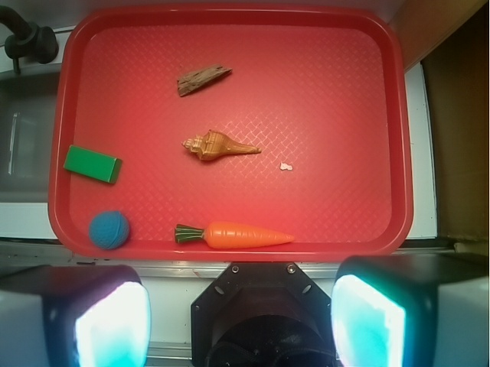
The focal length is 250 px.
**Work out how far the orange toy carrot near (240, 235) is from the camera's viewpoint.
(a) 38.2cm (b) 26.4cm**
b

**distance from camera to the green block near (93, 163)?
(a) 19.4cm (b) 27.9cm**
b

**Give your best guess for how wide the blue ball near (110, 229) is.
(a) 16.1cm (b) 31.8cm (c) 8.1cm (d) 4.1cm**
d

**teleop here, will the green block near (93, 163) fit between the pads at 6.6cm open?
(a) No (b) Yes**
b

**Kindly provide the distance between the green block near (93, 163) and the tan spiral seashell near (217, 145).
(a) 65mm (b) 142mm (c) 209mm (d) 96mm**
b

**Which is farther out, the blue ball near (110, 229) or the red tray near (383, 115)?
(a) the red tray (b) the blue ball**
a

